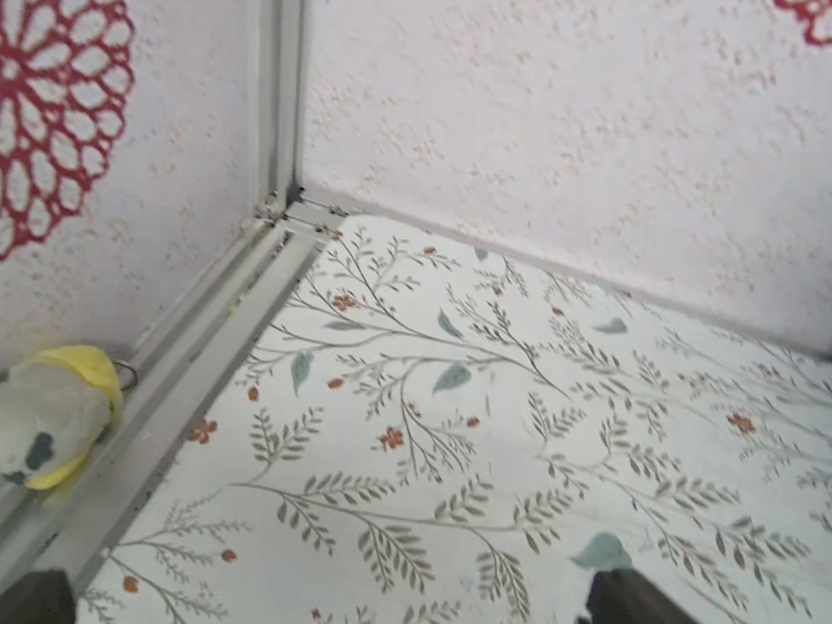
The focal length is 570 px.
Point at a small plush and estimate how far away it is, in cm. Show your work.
Pixel: (43, 412)
Opposite edges: (1, 374), (95, 446)
Apparent size = √((95 - 1)² + (446 - 374)²) = 118 px
Physical size ≈ 5.8 cm
Depth = focal length × physical size / apparent size = 570 × 5.8 / 118 = 28.0 cm
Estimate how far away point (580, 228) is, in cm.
45.4
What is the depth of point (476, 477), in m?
0.307
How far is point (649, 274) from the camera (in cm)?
45.1
